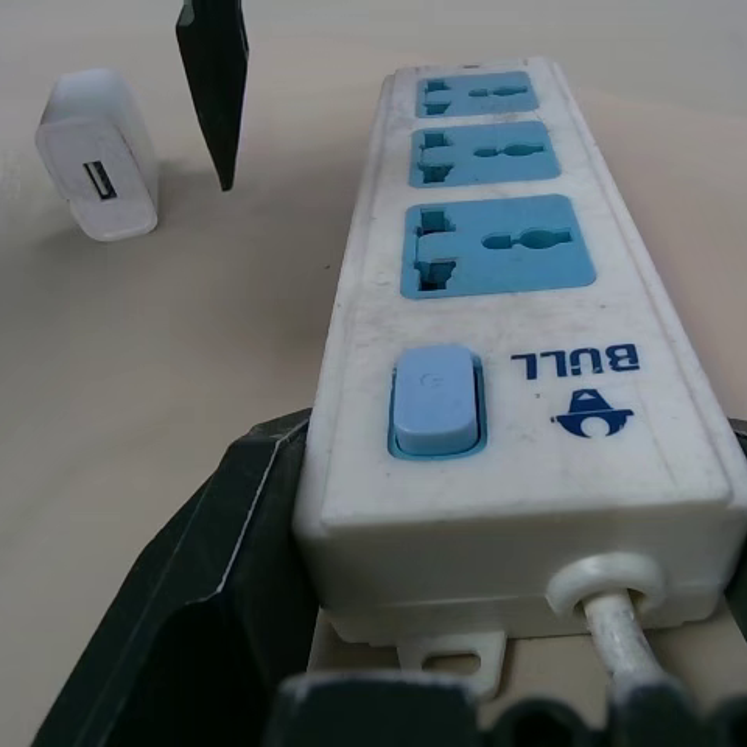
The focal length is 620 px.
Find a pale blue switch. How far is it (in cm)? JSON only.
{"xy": [434, 405], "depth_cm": 7.8}
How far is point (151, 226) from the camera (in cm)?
19.9
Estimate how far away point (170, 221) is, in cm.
20.2
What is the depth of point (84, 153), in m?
0.182
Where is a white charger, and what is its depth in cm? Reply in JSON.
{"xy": [92, 140], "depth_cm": 18.1}
